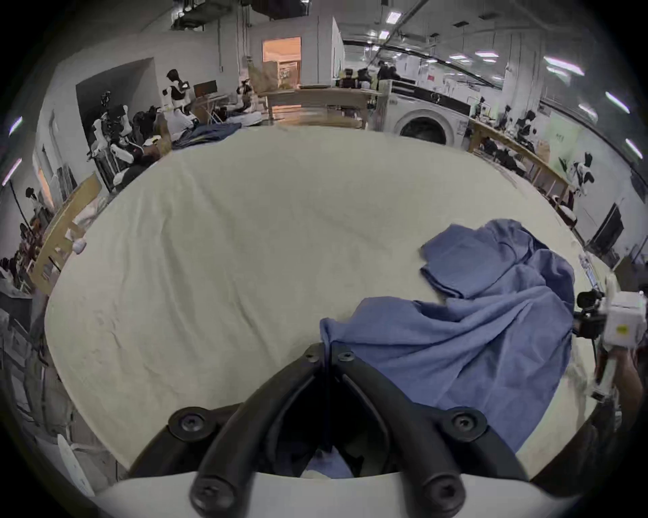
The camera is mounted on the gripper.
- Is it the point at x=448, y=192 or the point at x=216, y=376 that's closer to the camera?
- the point at x=216, y=376
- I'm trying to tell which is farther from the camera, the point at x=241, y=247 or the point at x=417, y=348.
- the point at x=241, y=247
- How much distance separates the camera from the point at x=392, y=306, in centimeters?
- 17.0 cm
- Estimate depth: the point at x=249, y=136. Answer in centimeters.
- 62.9 cm
